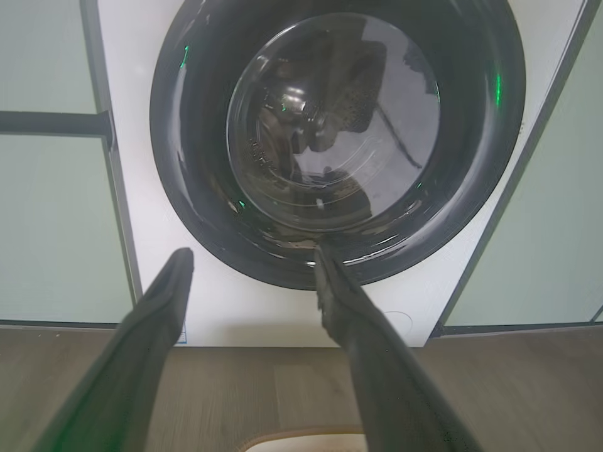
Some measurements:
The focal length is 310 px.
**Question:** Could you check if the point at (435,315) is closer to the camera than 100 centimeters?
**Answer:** yes

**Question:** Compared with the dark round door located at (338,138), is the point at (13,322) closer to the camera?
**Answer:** no

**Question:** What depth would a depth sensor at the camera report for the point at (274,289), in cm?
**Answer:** 56.8 centimeters

